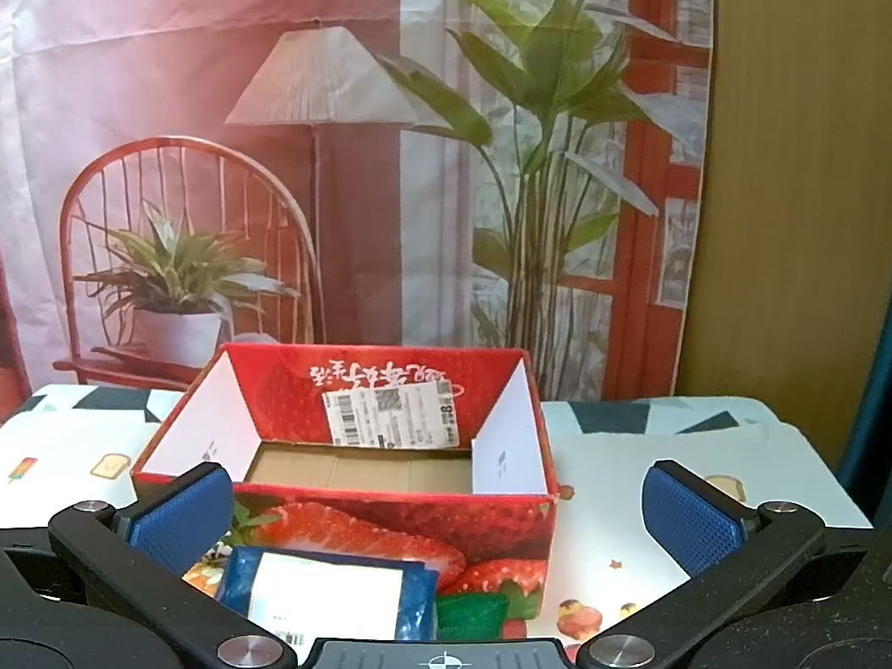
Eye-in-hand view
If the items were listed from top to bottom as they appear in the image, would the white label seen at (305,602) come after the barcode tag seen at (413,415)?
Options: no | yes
yes
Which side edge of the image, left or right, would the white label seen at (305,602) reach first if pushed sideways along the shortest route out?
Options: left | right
left
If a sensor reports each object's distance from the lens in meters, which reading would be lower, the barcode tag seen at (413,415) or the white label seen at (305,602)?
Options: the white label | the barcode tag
the white label
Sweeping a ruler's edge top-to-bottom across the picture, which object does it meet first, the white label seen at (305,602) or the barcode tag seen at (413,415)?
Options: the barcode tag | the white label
the barcode tag
